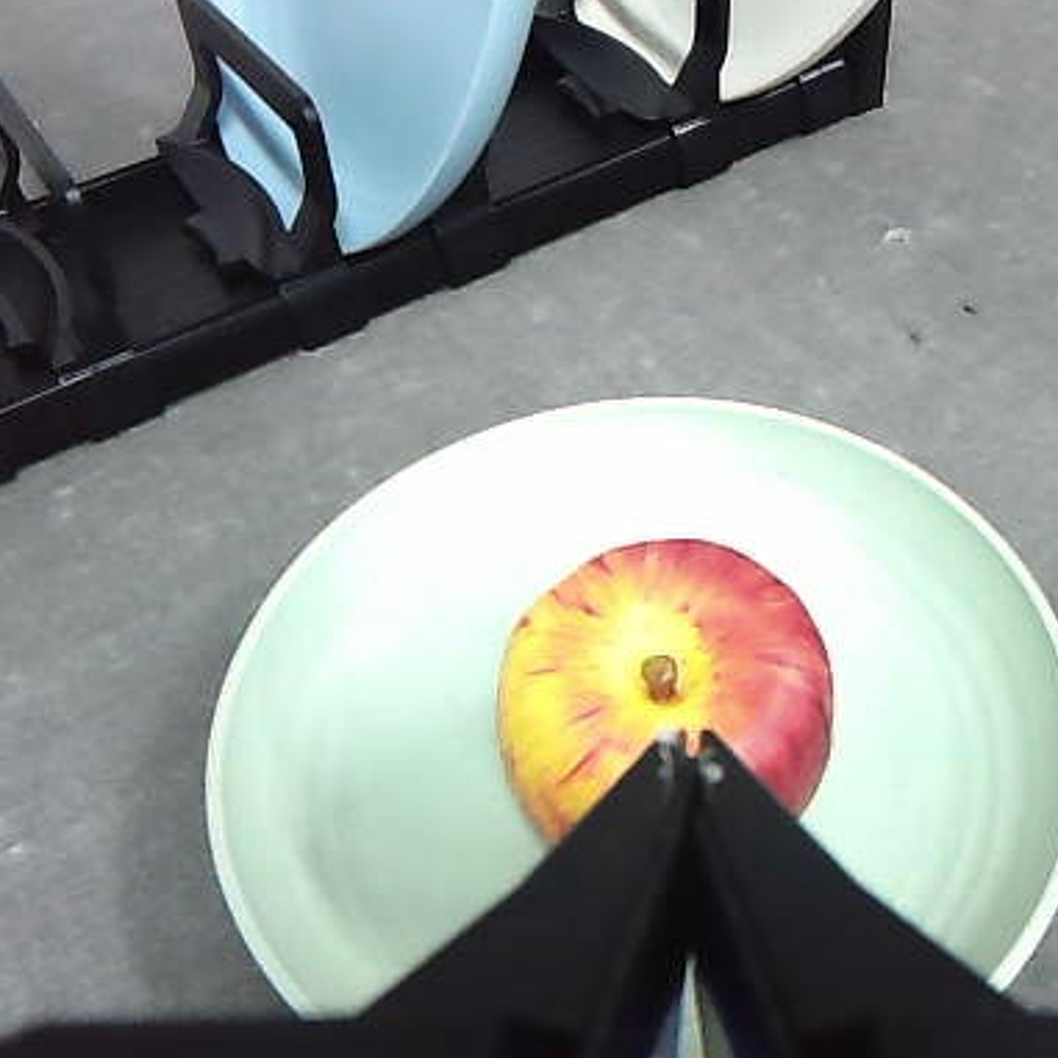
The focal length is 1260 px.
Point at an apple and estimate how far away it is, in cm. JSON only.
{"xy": [676, 640], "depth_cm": 28.7}
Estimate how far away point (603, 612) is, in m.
0.294
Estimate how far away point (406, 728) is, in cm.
31.2
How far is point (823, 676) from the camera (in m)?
0.291
